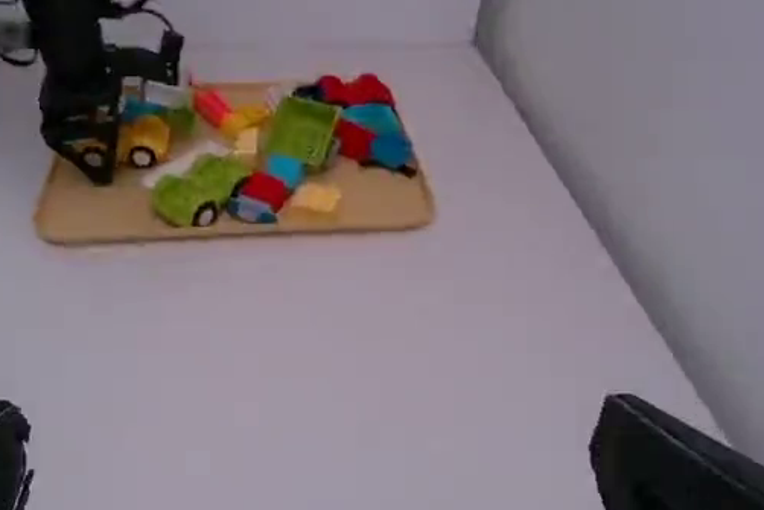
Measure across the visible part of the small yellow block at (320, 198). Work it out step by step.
Real size ≈ 4.2 cm
Endpoints: (295, 195), (338, 201)
Size in pixels = √((338 - 295)² + (201 - 195)²) = 43 px
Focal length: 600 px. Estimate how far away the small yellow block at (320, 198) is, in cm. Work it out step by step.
Depth = focal length × real size / size in pixels = 600 × 4.2 / 43 = 58.6 cm
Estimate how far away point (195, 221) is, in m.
0.545
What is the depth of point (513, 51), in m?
0.780
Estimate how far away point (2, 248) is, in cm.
52.9
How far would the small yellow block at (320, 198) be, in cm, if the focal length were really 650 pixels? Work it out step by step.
Depth = focal length × real size / size in pixels = 650 × 4.2 / 43 = 63.5 cm
